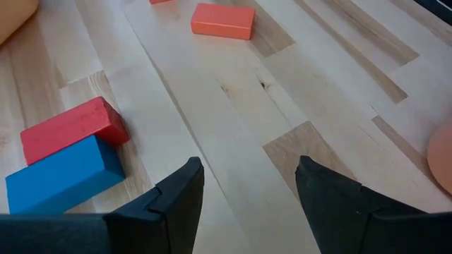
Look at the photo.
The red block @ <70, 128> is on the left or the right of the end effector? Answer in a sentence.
Pretty sure it's left.
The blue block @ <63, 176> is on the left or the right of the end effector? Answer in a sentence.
Pretty sure it's left.
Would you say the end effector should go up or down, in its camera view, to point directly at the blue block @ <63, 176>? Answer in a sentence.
That's a move down.
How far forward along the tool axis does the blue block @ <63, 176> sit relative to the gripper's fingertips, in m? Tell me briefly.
Something like 0.030 metres.
